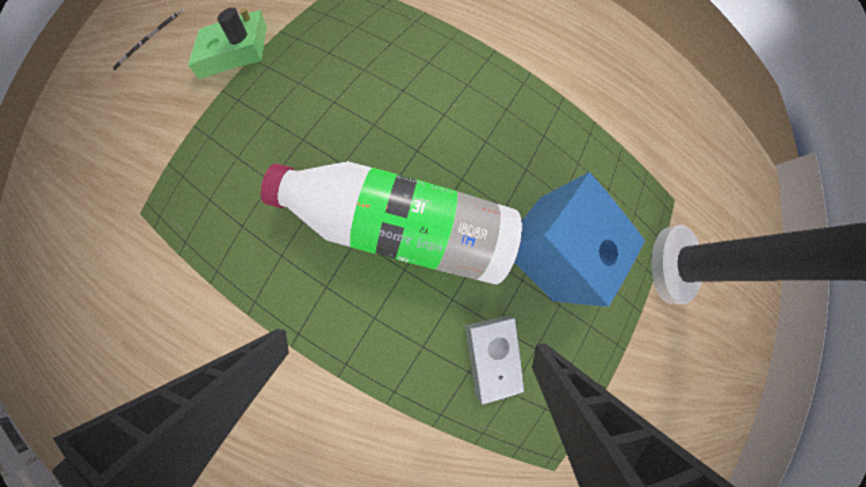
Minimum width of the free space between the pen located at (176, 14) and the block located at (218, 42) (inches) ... 4.4 inches
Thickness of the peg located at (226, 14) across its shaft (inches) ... 0.8 inches
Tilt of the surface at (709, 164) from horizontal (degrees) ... 0 deg
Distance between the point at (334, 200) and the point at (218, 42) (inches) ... 9.2 inches
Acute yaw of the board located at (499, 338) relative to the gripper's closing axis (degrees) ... 78 deg
